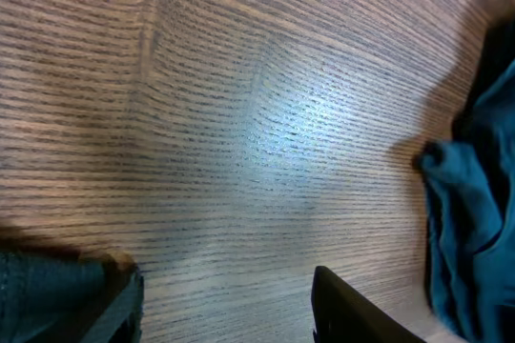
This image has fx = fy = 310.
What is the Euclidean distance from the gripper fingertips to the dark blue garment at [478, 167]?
16.7 centimetres

